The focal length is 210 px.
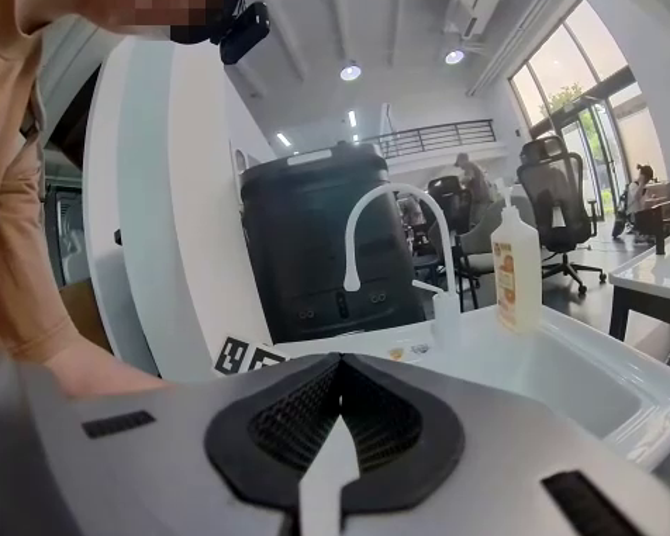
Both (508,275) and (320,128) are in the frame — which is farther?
(320,128)

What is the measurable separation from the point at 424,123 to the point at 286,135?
3813mm

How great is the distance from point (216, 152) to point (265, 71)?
5.51 metres

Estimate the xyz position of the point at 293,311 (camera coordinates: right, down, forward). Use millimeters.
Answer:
(-132, 139, 664)

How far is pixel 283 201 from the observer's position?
2.046 ft

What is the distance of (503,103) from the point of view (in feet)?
12.10

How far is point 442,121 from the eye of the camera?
15.122ft

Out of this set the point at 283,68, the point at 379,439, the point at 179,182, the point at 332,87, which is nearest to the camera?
the point at 379,439

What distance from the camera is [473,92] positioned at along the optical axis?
13.696ft

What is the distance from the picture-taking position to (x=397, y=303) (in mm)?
664

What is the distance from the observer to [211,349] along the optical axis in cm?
38.4

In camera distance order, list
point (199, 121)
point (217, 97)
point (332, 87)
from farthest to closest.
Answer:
point (332, 87)
point (217, 97)
point (199, 121)

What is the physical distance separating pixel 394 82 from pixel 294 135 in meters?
3.11

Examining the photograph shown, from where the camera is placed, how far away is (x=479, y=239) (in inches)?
39.26

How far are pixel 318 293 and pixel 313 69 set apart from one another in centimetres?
584.3

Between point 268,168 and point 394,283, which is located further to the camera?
point 394,283

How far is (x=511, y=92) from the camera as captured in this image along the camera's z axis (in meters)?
3.27

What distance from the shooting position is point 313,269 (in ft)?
2.12

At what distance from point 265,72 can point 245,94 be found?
735 mm

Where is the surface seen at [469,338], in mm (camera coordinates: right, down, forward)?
(293, 159, 407)

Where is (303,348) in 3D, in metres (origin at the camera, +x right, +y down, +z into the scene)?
(-0.083, 0.210, 0.536)

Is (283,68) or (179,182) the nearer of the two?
(179,182)

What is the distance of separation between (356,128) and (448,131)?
258.1 centimetres
